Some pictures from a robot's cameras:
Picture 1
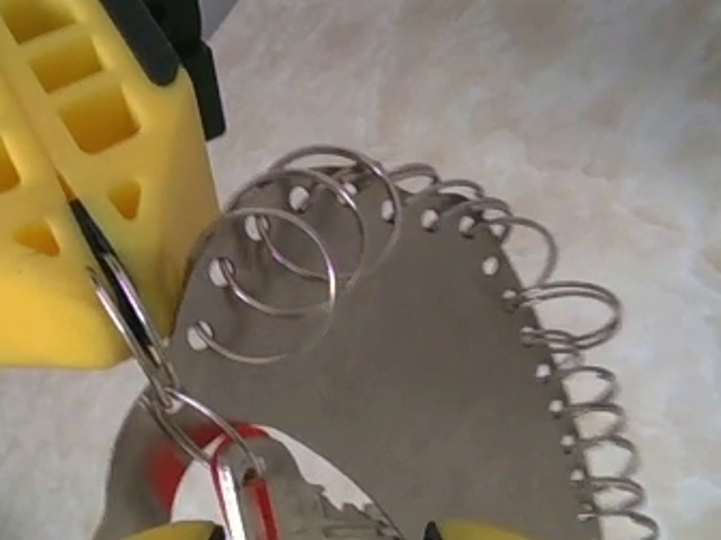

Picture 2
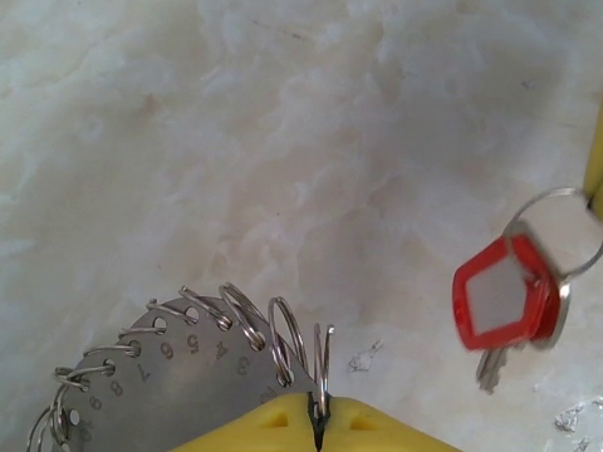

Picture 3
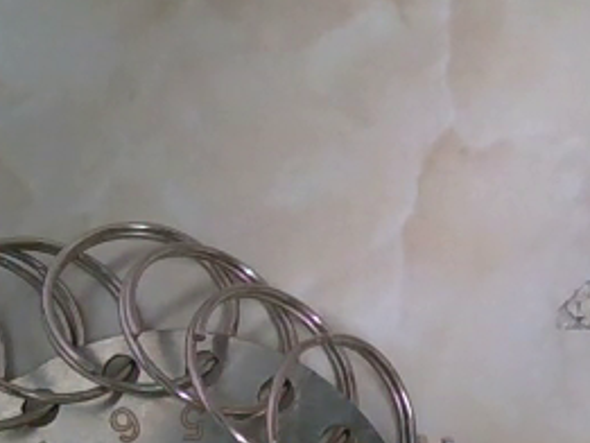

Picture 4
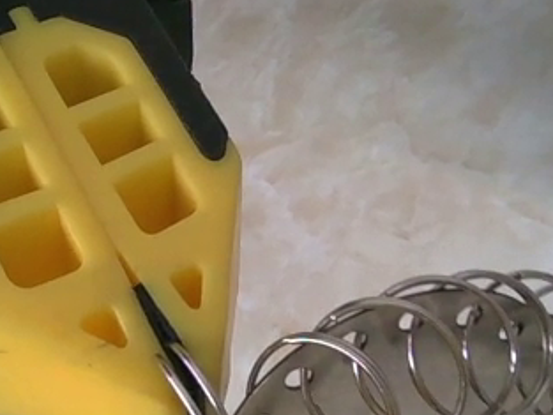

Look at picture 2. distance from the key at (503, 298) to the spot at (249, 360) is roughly 5.5cm
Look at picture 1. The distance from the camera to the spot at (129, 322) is 11.2cm.
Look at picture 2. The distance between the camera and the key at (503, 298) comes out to 10.1cm.
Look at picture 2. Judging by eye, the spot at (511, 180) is 20.8cm from the camera.
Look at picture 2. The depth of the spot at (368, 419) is 8.0cm.
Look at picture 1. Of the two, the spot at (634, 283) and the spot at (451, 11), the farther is the spot at (451, 11).
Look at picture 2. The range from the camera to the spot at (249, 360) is 10.6cm.
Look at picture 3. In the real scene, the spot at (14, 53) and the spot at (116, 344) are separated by 4.5cm, point to point.
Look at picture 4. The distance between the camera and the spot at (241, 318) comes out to 37.0cm.
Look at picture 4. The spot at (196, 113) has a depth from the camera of 10.9cm.
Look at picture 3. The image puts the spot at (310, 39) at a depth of 12.6cm.
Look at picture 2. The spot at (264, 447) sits 7.1cm from the camera.
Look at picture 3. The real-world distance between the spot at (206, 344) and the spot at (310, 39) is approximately 4.5cm.
